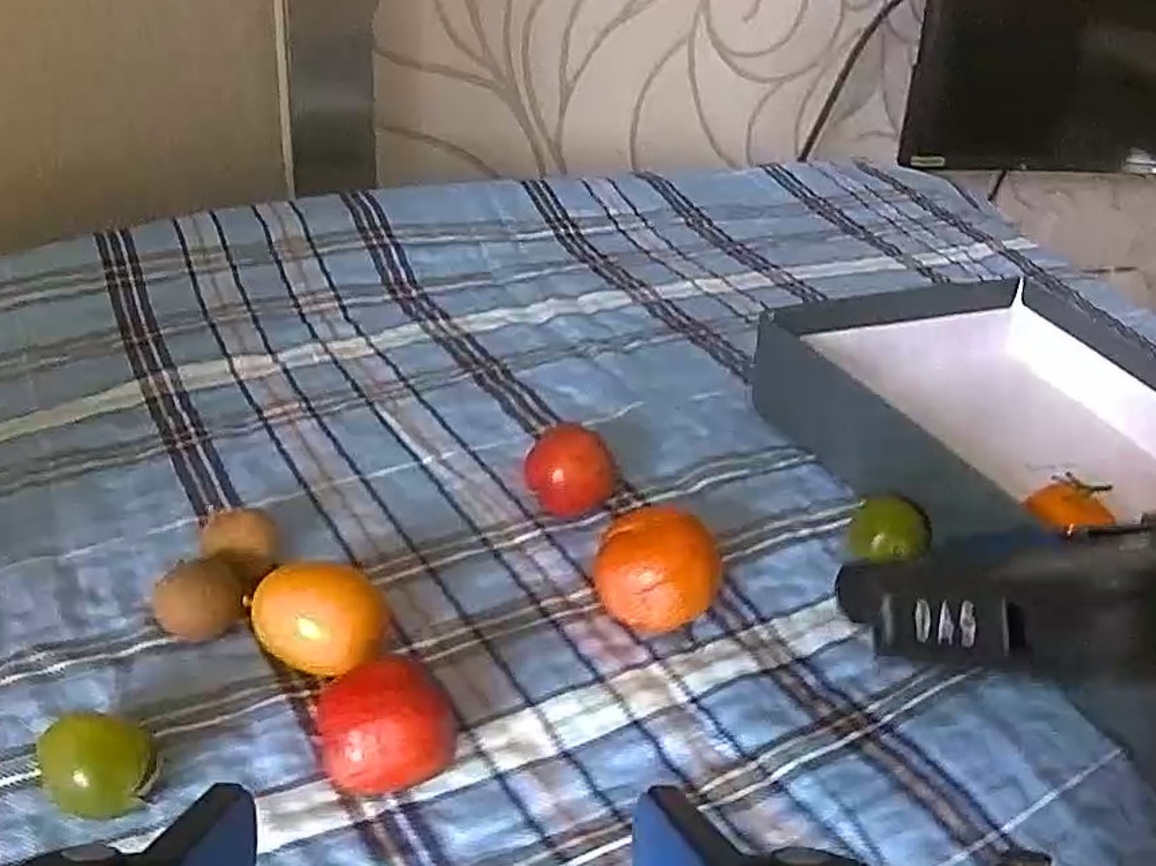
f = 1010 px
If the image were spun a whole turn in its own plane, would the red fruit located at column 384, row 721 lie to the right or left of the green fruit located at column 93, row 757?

right

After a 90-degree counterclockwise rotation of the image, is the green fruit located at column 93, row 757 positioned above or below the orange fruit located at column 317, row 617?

below

